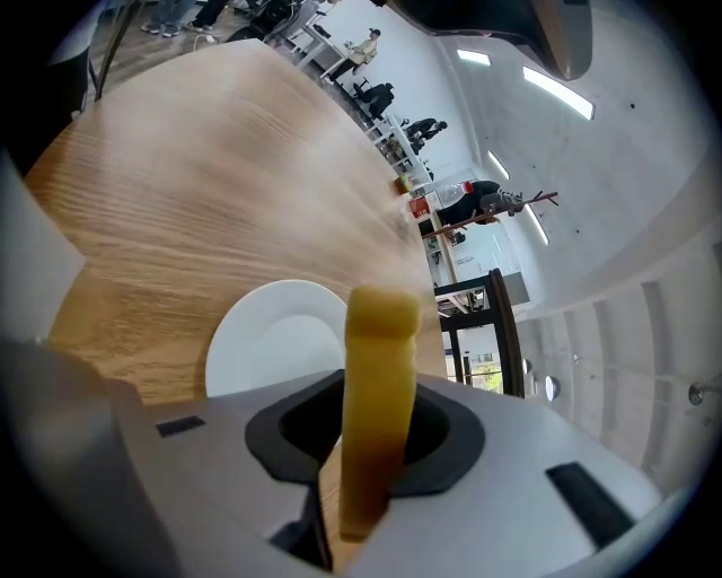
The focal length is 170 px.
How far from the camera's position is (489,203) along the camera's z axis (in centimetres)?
101.6

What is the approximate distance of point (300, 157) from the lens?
0.20 meters

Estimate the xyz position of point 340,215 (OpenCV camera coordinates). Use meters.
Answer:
(-0.037, -0.110, 0.244)

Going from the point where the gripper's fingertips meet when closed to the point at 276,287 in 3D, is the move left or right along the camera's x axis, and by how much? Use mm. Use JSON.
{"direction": "left", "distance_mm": 64}

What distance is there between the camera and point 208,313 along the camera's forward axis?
90 mm

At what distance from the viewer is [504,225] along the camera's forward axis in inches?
173.22

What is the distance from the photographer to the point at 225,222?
0.11 meters

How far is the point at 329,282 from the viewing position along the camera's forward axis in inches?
7.66

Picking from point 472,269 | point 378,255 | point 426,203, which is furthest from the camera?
point 472,269

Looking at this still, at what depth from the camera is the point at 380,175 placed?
0.47 m

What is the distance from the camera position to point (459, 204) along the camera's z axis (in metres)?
1.75

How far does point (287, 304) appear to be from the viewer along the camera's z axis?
138 mm

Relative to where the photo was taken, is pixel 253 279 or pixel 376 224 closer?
pixel 253 279

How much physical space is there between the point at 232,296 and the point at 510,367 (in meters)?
0.79

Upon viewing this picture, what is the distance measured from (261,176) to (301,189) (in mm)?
55

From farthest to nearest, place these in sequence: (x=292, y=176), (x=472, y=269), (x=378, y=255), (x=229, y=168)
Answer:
(x=472, y=269), (x=378, y=255), (x=292, y=176), (x=229, y=168)

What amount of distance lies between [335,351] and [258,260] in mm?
115

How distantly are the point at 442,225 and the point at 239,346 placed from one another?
220.3cm

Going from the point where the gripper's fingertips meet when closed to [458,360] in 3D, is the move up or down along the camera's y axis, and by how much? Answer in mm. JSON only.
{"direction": "down", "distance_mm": 253}

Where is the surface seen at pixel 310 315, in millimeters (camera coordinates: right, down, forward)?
(-51, 26, 157)

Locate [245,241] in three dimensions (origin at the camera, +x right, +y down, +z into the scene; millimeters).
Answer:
(-99, -40, 123)

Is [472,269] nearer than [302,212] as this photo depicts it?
No

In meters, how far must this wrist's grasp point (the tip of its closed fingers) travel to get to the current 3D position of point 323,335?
0.07

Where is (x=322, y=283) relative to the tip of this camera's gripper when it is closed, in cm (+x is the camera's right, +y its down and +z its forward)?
(-4.0, -5.8, 7.8)

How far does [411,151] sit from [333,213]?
3645mm

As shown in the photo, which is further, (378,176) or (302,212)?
(378,176)

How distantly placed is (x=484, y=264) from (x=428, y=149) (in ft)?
14.08
